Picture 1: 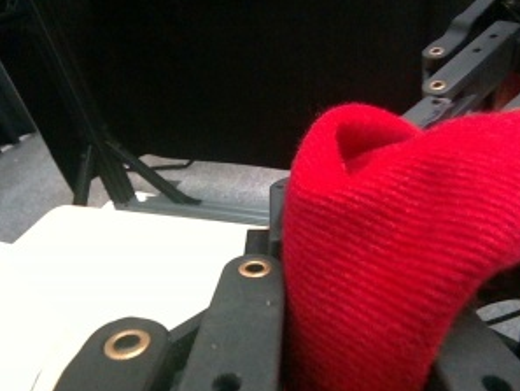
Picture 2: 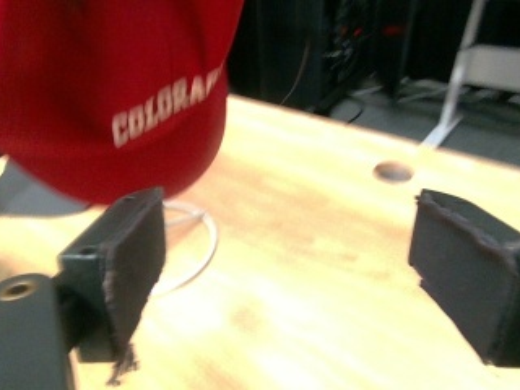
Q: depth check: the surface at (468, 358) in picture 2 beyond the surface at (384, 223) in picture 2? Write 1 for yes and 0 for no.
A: 0
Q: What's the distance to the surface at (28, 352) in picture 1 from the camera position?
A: About 41.0 cm
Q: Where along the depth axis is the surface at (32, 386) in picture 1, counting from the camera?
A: About 37.8 cm
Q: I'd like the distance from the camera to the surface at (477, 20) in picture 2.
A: About 136.9 cm
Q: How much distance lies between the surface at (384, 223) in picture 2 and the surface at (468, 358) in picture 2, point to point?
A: About 15.6 cm
